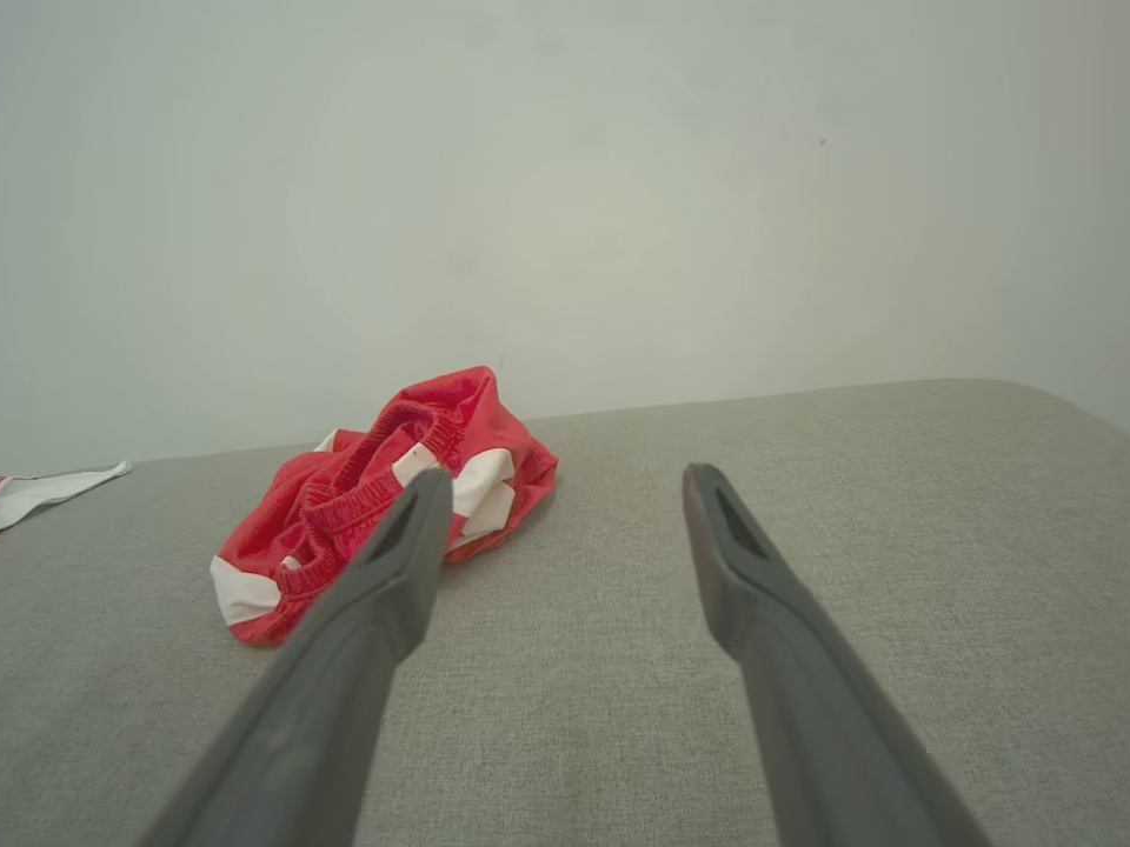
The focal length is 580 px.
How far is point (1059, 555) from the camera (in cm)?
27.0
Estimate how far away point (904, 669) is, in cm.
22.5
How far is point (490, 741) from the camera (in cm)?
22.0
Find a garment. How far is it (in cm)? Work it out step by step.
Position in the image: (449, 427)
Edges: (213, 580), (526, 430)
Size in pixels = √((526 - 213)² + (580 - 430)²) = 347 px
Physical size ≈ 17.6 cm
Distance from the camera = focal length × physical size / size in pixels = 580 × 17.6 / 347 = 29.4 cm
